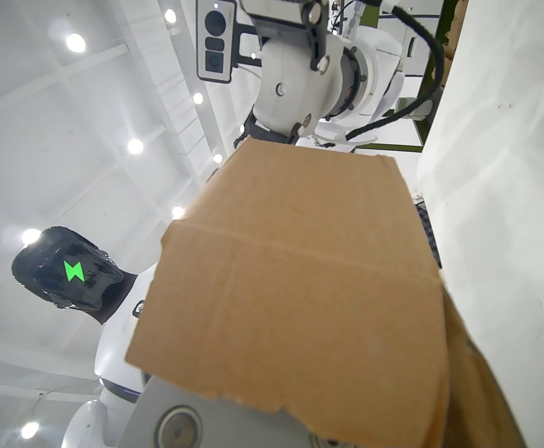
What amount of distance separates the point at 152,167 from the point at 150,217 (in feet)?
3.440

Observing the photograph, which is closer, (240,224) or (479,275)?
(240,224)

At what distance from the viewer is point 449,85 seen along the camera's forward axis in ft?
1.112

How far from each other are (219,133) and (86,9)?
9.911ft

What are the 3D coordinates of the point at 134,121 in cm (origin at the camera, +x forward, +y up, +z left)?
(378.9, 180.2, 255.7)

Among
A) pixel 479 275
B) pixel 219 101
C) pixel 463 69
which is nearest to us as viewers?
pixel 479 275

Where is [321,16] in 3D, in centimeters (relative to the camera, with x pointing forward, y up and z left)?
(9.2, 9.7, -2.6)

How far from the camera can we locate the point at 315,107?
0.503 feet

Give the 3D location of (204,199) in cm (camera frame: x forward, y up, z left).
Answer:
(7.5, 0.6, 2.3)

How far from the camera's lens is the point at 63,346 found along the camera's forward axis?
9.805 ft

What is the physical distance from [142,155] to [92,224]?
61.70 inches

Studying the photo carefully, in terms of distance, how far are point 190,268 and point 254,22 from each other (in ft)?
0.458

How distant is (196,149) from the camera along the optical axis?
4.578 m

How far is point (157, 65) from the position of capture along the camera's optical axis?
3628 millimetres

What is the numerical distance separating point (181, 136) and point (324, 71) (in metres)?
4.781

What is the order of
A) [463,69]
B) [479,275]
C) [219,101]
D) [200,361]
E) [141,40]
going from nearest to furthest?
[200,361] → [479,275] → [463,69] → [141,40] → [219,101]

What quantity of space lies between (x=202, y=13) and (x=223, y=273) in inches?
8.25

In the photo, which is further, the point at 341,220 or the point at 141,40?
the point at 141,40

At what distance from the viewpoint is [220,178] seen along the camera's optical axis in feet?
0.278

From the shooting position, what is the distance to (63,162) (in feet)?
10.307

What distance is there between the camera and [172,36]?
377.6 centimetres

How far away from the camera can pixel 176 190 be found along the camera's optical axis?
4597 mm

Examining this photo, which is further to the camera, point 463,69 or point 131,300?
point 131,300
